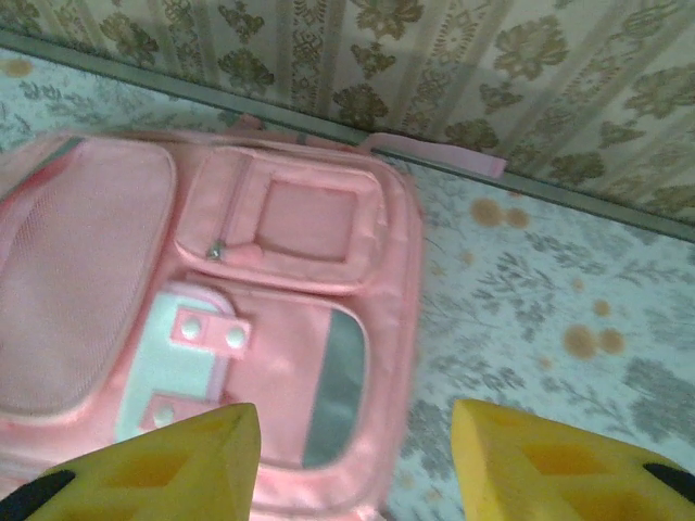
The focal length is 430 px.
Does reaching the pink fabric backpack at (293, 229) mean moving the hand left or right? Left for the pink fabric backpack at (293, 229).
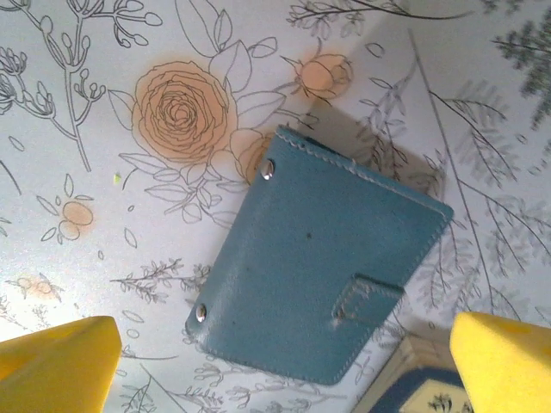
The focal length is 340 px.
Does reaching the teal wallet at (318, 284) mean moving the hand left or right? Right for the teal wallet at (318, 284).
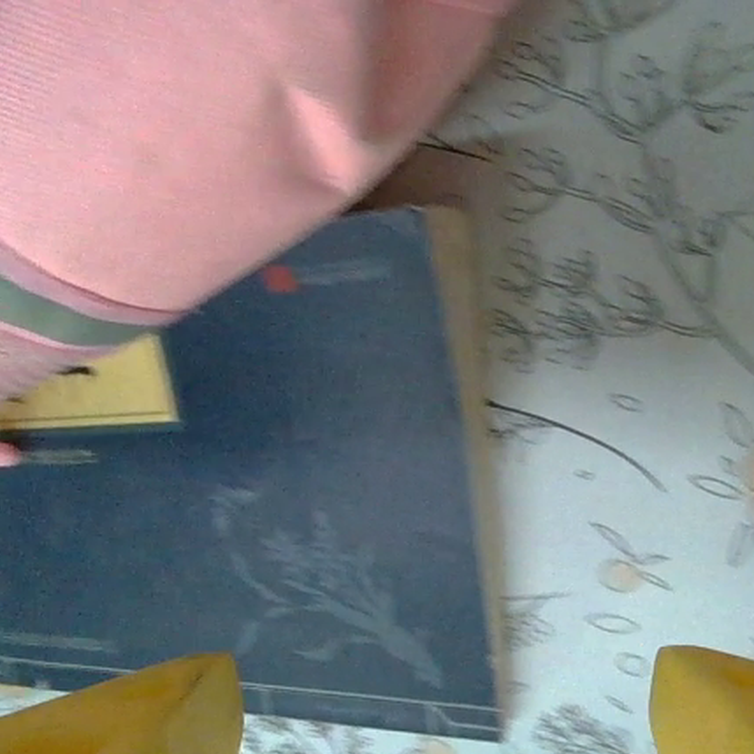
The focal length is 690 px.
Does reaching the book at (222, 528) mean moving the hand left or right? Left for the book at (222, 528).
